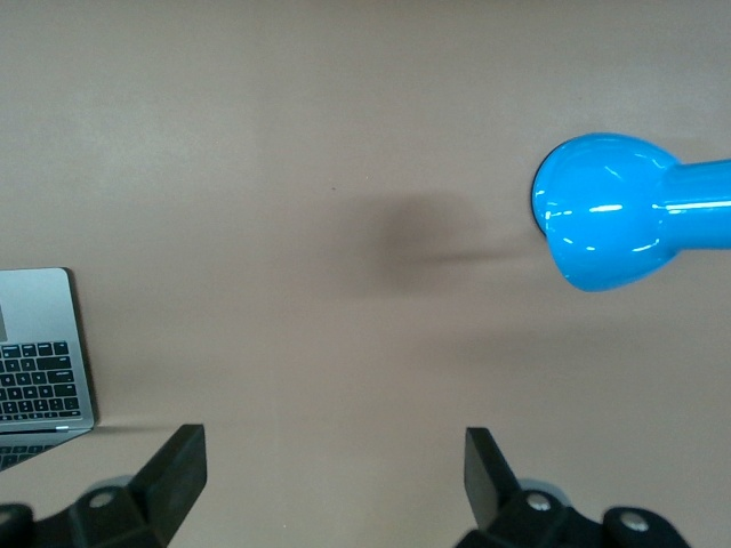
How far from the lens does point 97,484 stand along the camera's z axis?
1.936 feet

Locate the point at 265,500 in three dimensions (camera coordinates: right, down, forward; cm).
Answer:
(-14.1, 30.9, 60.3)

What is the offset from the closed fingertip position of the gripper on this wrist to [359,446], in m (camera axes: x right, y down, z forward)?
(-0.002, 0.171, 0.430)

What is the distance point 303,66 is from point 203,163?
0.530 feet

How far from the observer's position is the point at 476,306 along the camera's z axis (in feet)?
1.849

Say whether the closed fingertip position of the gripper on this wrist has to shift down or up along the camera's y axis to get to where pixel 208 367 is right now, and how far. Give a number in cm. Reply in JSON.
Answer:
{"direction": "down", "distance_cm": 5.7}

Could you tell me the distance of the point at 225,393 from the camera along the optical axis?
1.876ft

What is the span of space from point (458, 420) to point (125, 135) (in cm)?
54.6

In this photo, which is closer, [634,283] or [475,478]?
[475,478]

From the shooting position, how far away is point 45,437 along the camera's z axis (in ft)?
1.849

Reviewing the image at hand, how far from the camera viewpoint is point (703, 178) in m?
0.257

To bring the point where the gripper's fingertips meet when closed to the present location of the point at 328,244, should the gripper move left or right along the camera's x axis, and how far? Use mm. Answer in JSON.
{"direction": "left", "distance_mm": 38}

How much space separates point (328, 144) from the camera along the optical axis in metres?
0.521

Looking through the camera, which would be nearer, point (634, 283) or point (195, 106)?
point (195, 106)

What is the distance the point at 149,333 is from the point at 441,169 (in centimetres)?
41.6

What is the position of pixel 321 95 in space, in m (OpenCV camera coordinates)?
(-0.054, -0.209, 0.511)

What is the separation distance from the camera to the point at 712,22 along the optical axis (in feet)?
1.675

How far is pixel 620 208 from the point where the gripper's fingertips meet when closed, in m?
0.243

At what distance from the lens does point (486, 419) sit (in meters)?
0.593

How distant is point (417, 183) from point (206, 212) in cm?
25.6

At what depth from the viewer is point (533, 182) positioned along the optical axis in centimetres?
53.8

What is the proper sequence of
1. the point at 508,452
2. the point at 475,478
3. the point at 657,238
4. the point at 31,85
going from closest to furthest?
the point at 475,478 → the point at 657,238 → the point at 31,85 → the point at 508,452

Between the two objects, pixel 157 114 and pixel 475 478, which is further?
pixel 157 114

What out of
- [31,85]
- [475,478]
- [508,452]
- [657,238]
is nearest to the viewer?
[475,478]

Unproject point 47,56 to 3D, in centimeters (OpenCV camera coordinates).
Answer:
(-36.1, -24.7, 49.3)

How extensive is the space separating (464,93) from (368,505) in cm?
55.3

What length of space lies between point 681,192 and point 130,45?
55.3cm
